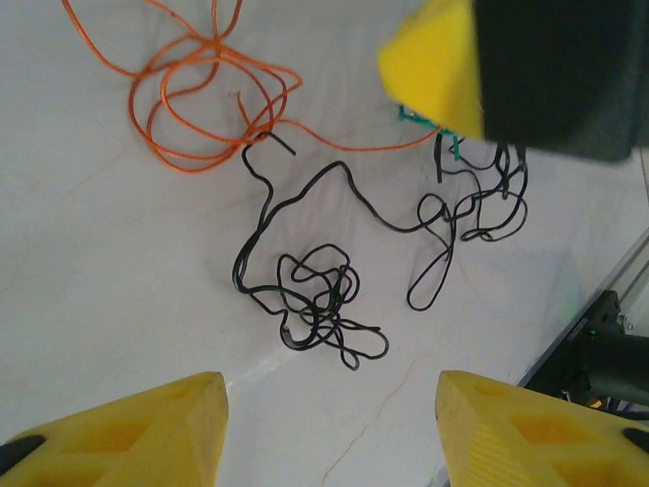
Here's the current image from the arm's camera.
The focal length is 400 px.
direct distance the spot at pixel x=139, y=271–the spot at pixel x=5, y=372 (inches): 2.2
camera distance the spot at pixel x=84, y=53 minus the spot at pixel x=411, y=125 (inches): -4.4
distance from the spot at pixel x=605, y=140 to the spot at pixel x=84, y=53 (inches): 7.1
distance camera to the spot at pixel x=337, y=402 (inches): 8.8
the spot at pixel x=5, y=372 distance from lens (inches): 5.5
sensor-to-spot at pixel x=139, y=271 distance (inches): 6.5
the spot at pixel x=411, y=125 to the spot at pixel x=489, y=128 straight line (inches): 6.9
